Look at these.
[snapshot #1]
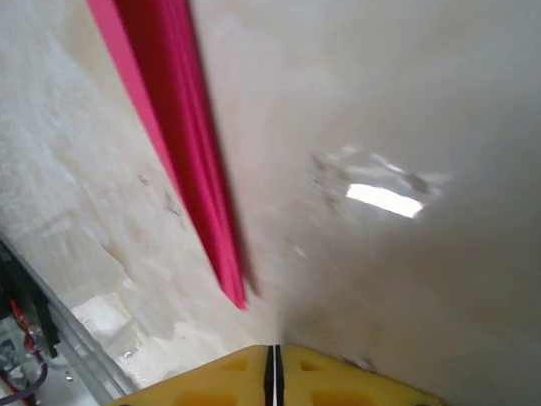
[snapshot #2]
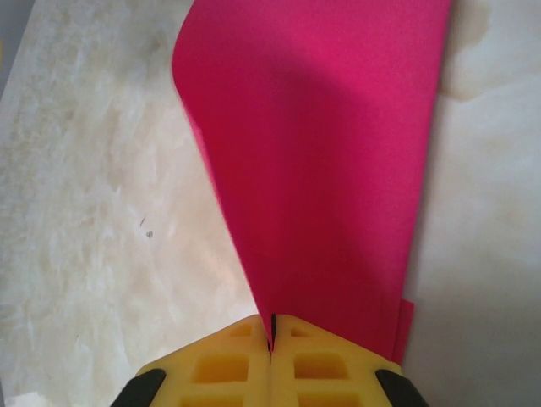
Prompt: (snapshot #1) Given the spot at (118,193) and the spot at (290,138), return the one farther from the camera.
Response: the spot at (118,193)

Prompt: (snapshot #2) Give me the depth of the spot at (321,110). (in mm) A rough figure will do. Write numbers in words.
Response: one hundred one millimetres

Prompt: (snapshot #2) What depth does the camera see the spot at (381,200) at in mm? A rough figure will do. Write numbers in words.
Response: eighty-seven millimetres

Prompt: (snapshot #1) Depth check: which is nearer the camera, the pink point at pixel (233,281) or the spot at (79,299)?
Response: the pink point at pixel (233,281)

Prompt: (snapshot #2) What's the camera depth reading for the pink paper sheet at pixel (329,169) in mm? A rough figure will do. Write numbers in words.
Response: ninety-six millimetres

